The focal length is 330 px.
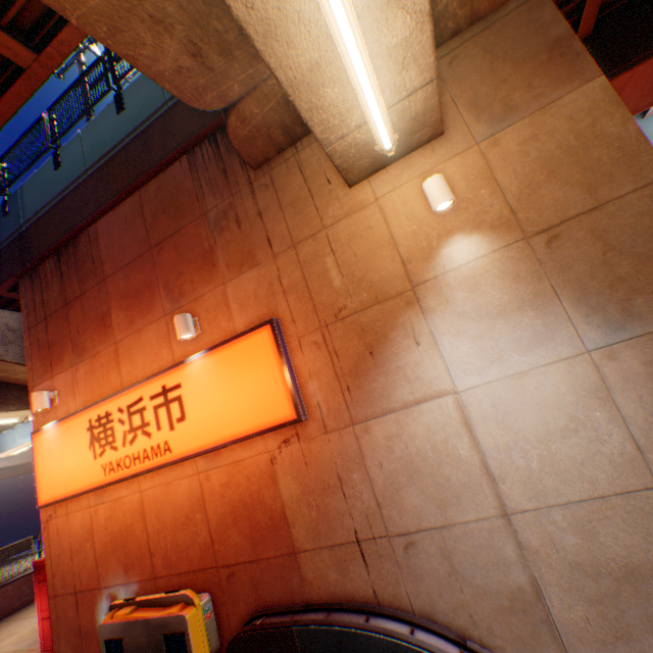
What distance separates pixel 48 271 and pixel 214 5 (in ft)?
25.5

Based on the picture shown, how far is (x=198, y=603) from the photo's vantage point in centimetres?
491

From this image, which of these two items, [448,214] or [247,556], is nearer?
[448,214]

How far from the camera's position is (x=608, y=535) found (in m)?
3.49

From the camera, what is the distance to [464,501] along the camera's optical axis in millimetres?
4051

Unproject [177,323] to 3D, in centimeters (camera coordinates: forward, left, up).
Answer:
(568, 260, 4)

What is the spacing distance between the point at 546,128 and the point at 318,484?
5.68m

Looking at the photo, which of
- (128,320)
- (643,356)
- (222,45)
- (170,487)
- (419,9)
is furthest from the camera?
(128,320)

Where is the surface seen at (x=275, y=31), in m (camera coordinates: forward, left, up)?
(2.77, 0.43, 2.51)

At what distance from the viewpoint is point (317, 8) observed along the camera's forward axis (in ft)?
8.90

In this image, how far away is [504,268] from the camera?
4.15 m

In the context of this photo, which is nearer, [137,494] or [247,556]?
[247,556]

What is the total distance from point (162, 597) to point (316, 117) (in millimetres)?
7213

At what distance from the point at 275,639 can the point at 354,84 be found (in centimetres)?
678

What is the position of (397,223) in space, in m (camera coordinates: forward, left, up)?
(4.77, -1.04, 1.50)

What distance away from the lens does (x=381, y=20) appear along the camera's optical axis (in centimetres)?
296

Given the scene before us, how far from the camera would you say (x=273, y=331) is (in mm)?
5176

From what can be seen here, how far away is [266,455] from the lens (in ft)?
17.1

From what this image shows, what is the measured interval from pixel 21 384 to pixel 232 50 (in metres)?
12.5

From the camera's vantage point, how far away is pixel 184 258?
6.39m

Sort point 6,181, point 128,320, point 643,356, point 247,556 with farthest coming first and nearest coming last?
point 6,181, point 128,320, point 247,556, point 643,356

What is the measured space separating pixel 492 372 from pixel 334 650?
12.8ft

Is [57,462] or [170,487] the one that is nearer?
[170,487]
